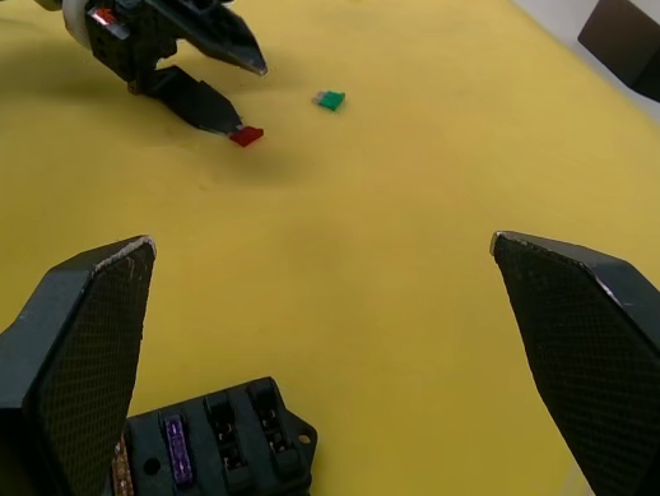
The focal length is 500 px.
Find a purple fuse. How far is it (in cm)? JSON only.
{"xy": [175, 443], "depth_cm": 16.6}
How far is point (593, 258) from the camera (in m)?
0.079
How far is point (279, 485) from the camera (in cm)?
16.2
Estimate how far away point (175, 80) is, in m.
0.343
